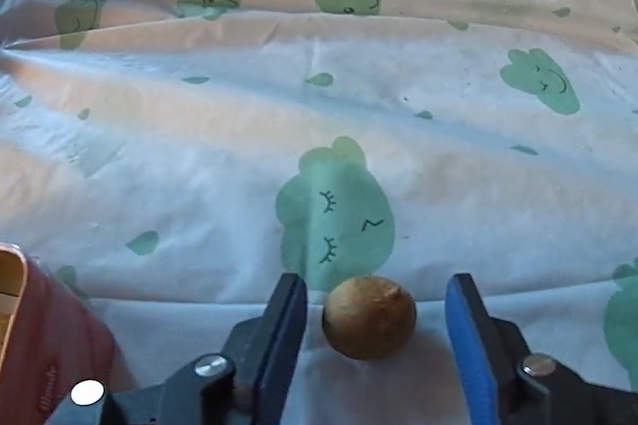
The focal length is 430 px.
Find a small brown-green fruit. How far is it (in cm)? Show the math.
Position in the image: (368, 316)
Opposite edges: (321, 318), (416, 318)
Apparent size = 416 − 321 = 95 px
Actual size ≈ 2.6 cm
Distance from the camera = focal length × actual size ÷ apparent size = 430 × 2.6 ÷ 95 = 11.8 cm
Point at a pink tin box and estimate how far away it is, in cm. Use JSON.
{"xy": [61, 342], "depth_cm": 8.6}
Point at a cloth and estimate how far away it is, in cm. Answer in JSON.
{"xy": [387, 93], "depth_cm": 20.5}
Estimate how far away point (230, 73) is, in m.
0.203
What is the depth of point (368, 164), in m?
0.170
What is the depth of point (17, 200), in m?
0.146
